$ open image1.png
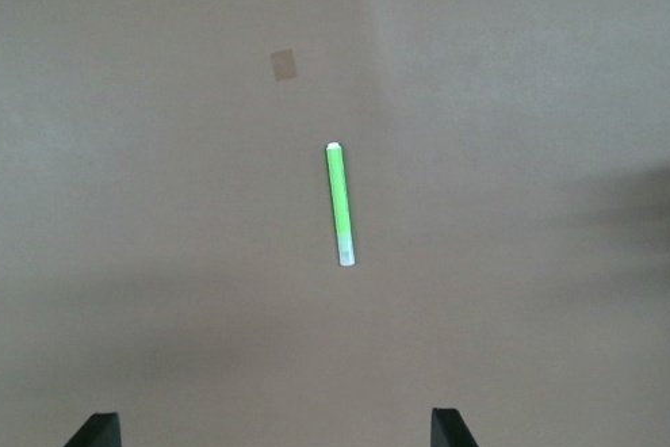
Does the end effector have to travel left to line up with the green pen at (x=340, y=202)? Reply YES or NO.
NO

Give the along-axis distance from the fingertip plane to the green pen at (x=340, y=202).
0.409 m

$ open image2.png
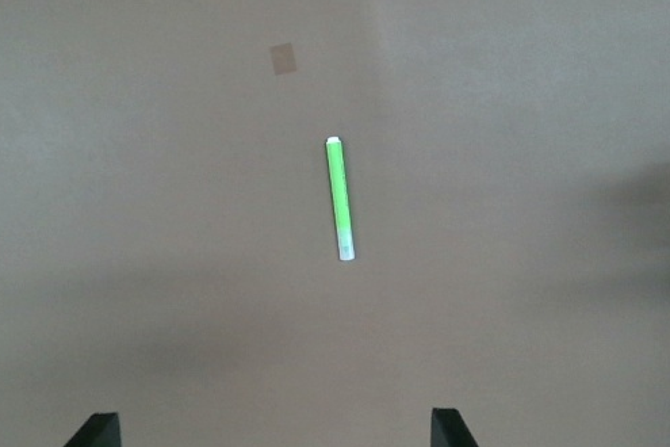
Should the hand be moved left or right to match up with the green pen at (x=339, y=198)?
Right

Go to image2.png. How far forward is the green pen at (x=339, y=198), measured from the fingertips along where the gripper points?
0.408 m

